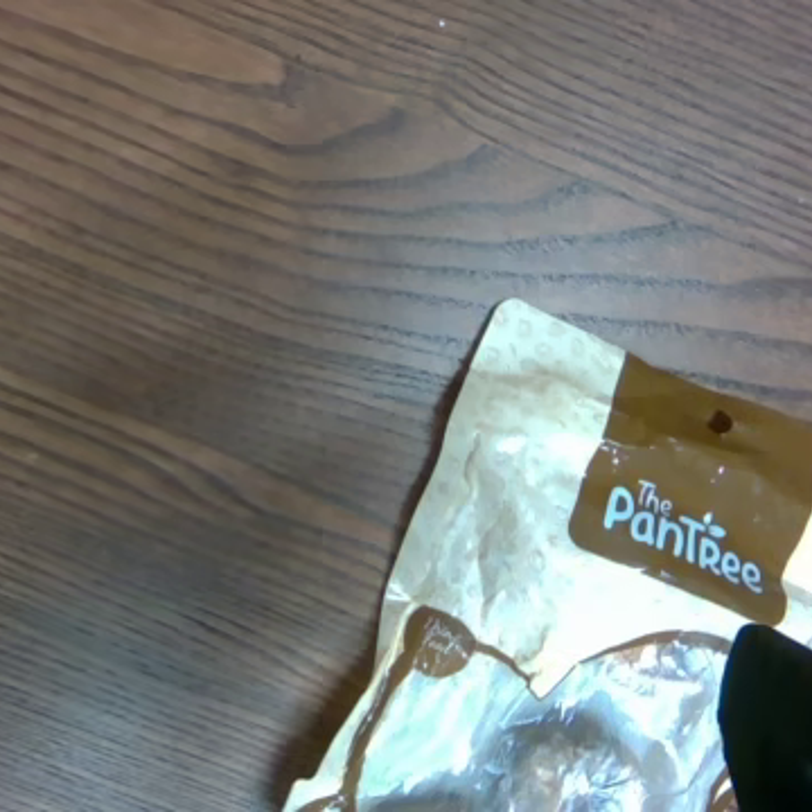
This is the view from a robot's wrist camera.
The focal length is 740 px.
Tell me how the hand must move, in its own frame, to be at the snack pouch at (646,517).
0.096 metres to the right / 0.052 metres down / 0.109 metres forward

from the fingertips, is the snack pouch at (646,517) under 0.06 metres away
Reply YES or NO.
NO

